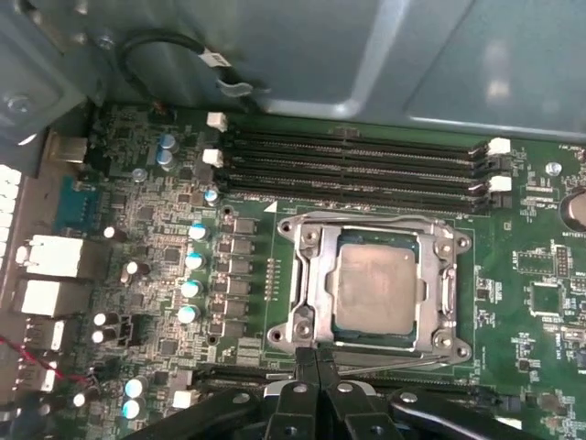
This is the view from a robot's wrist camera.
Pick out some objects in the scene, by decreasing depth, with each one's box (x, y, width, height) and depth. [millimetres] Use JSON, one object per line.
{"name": "black RAM slot", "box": [230, 163, 258, 34], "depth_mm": 196}
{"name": "cylindrical capacitor", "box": [132, 168, 16, 15], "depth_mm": 194}
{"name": "black RAM slot", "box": [232, 130, 255, 31], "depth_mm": 194}
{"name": "cylindrical capacitor", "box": [158, 133, 21, 20], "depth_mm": 191}
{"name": "cylindrical capacitor", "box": [157, 149, 19, 22], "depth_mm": 189}
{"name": "green motherboard", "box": [55, 104, 531, 336], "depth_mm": 188}
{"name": "cylindrical capacitor", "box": [204, 189, 16, 17], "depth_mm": 186}
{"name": "cylindrical capacitor", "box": [189, 223, 20, 18], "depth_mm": 183}
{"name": "cylindrical capacitor", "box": [185, 252, 20, 18], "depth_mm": 180}
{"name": "cylindrical capacitor", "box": [103, 226, 24, 17], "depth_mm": 178}
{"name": "cylindrical capacitor", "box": [180, 280, 23, 19], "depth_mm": 177}
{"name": "black cable", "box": [116, 29, 143, 84], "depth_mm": 177}
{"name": "cylindrical capacitor", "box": [126, 261, 24, 14], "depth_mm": 175}
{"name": "cylindrical capacitor", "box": [178, 306, 22, 18], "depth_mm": 175}
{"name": "cylindrical capacitor", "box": [72, 386, 28, 22], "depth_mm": 172}
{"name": "cylindrical capacitor", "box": [93, 312, 27, 14], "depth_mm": 170}
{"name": "cylindrical capacitor", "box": [92, 327, 26, 17], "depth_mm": 170}
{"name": "cylindrical capacitor", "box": [125, 376, 23, 23], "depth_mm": 169}
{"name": "cylindrical capacitor", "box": [122, 398, 24, 22], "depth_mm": 167}
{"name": "red wire", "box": [0, 336, 89, 47], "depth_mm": 157}

